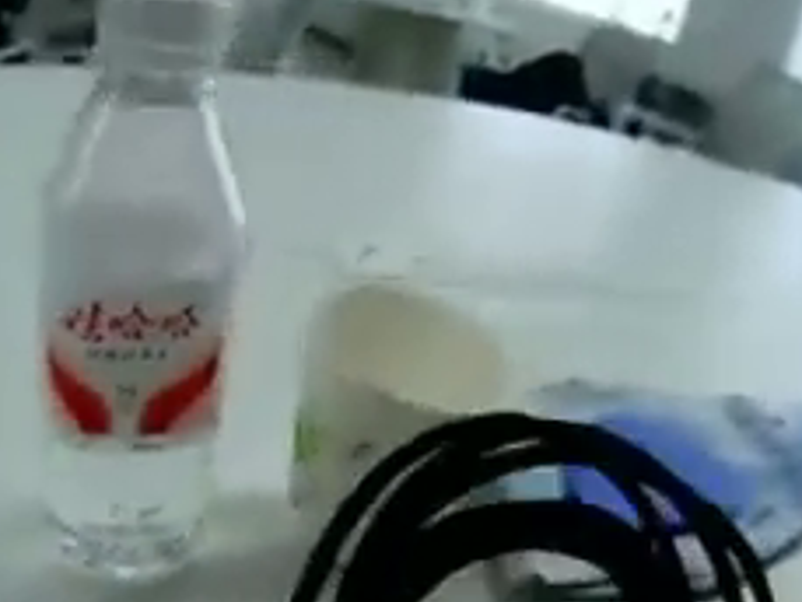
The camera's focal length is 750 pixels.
### Determine whether the red-and-white label is narrower than 0.1 m. Write 1 for yes and 0 for no.
1

### Pick the farther one: the paper cup or the red-and-white label.
the paper cup

### Next, the distance between the paper cup @ column 404, row 365 and the red-and-white label @ column 131, row 358.
0.106 m

